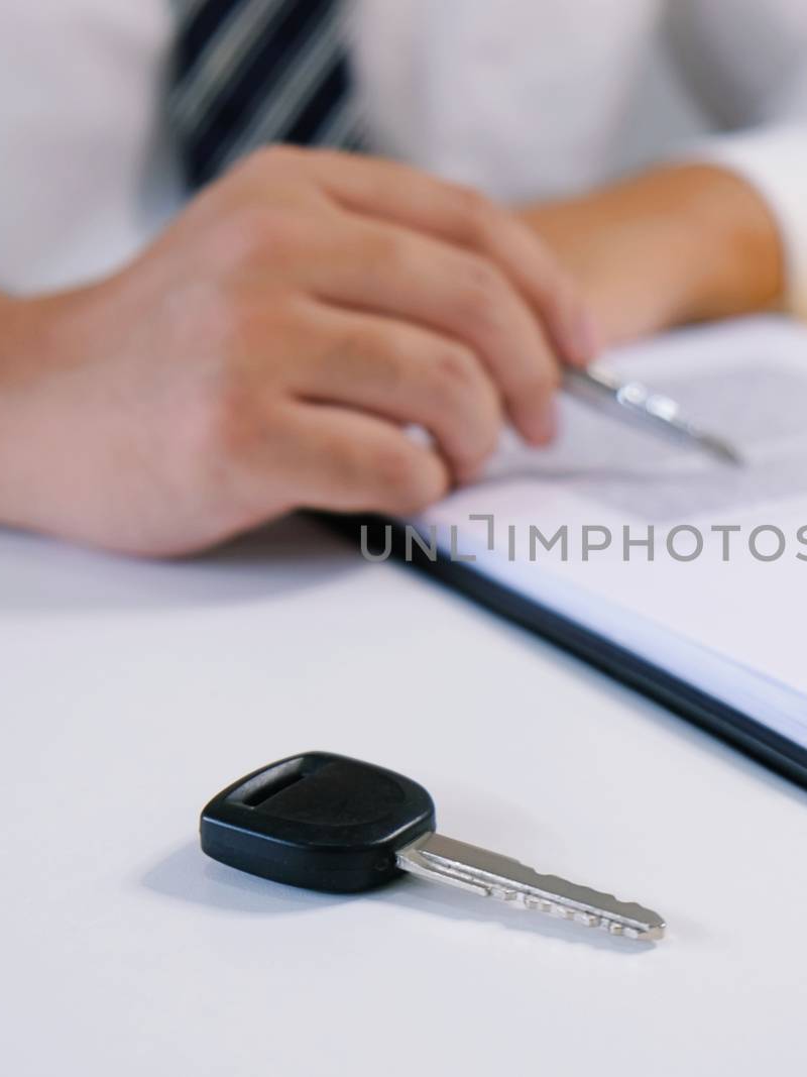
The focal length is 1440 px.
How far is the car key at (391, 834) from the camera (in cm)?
32.4
